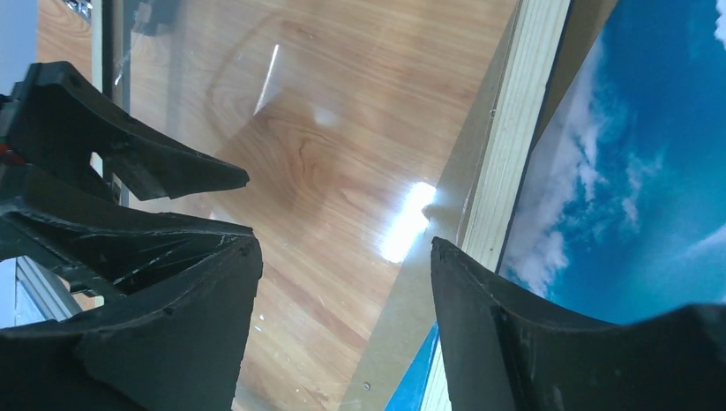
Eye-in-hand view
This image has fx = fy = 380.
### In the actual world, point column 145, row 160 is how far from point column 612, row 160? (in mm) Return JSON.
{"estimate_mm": 248}

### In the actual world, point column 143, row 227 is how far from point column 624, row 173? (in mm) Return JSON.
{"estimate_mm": 223}

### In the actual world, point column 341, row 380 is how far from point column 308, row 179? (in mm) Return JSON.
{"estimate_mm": 145}

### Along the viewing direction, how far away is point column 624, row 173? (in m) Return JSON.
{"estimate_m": 0.16}

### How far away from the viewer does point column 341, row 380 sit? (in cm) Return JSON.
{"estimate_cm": 27}

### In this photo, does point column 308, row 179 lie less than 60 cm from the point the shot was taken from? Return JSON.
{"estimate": true}

